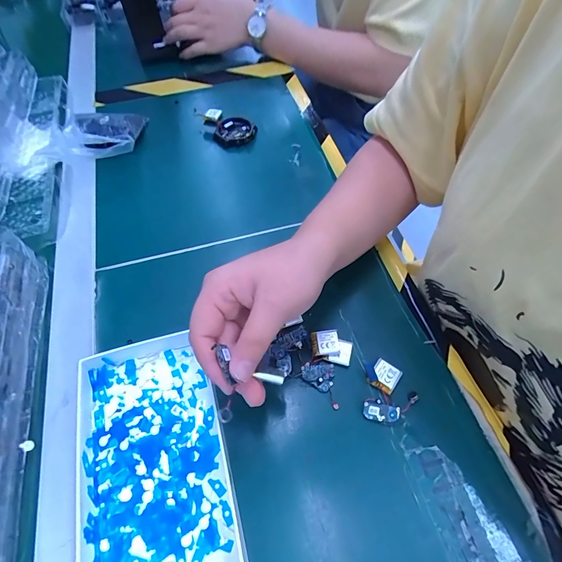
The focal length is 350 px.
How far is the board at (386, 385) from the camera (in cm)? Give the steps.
Opposite edges: (381, 358), (381, 424)
Actual span ≈ 5.3 cm
Span in the image = 424 - 358 = 66 px
Distance from the camera = focal length · actual span / span in the image = 350 · 5.3 / 66 = 28.1 cm
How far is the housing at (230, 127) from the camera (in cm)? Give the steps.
Opposite edges: (196, 114), (256, 134)
Actual span ≈ 8.6 cm
Span in the image = √((256 - 196)² + (134 - 114)²) = 63 px
Distance from the camera = focal length · actual span / span in the image = 350 · 8.6 / 63 = 47.8 cm
